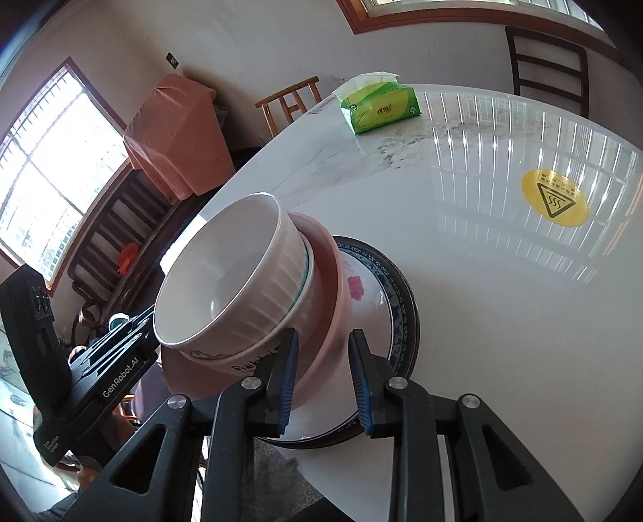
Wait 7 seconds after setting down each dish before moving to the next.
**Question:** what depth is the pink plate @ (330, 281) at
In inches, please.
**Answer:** About 5.3 inches.

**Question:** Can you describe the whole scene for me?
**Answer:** A black gripper reaches toward a stack of dishes at the edge of a shiny white marble-look table, which also holds a green packet of tissues and a yellow warning sticker. Around it are wooden chairs, a dark wooden bench, something draped in a salmon-coloured cloth and a bright window.

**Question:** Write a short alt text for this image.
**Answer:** Gripper facing a stack of bowls and plates on a white marble-look table.

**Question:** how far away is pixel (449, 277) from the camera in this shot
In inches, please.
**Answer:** About 8.1 inches.

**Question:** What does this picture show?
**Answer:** It shows a black two-fingered gripper in front of stacked bowls and a dark-rimmed plate on a glossy white table.

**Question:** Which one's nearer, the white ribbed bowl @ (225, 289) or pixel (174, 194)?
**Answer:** The white ribbed bowl @ (225, 289).

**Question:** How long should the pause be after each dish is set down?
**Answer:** The pause should be 7 seconds.

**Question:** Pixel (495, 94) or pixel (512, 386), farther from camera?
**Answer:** Pixel (495, 94).

